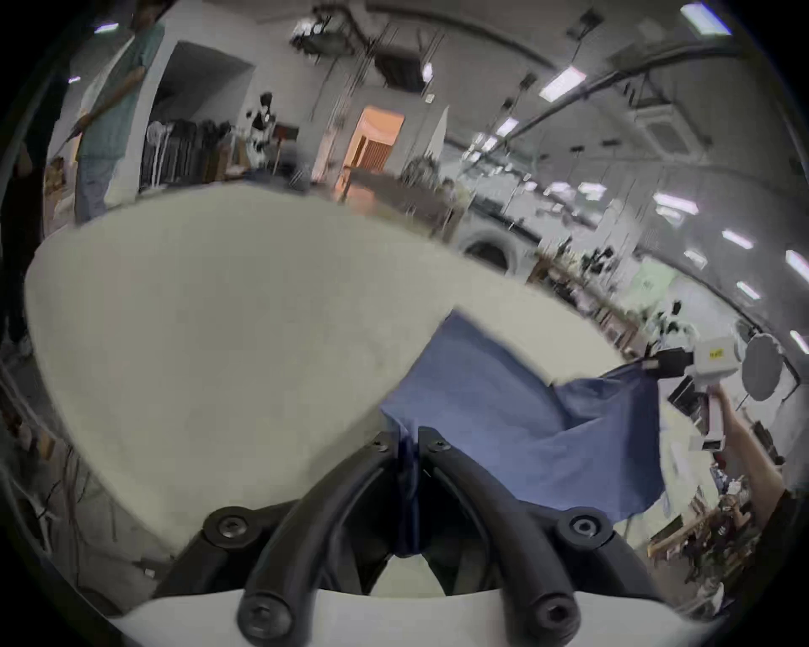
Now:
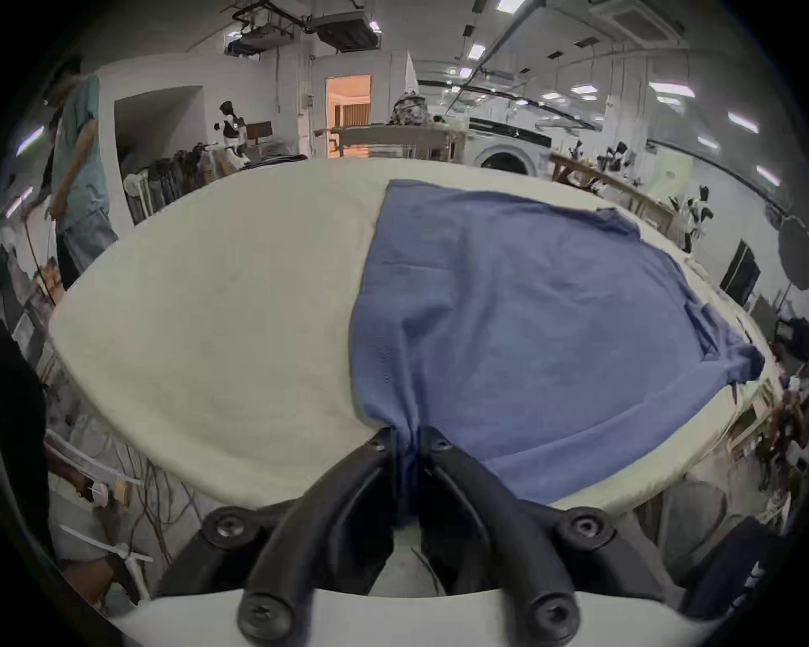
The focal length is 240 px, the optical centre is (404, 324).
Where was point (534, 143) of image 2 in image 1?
[524, 237]
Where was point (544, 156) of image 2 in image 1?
[529, 254]
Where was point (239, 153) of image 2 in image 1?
[258, 148]
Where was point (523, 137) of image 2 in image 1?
[515, 231]
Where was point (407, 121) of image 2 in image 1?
[415, 183]
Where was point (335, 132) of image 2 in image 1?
[349, 168]
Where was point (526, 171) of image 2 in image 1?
[507, 265]
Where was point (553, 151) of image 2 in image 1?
[540, 249]
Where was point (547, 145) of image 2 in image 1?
[536, 243]
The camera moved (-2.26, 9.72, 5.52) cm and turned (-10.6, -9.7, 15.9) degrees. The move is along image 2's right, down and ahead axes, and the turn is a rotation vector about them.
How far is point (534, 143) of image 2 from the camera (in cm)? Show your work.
In image 1: (524, 237)
Lens distortion: too large to triangulate
Depth by eye ≈ 111.0 cm
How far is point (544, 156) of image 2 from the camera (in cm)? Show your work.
In image 1: (529, 254)
Lens distortion: too large to triangulate
Depth by eye ≈ 115.8 cm
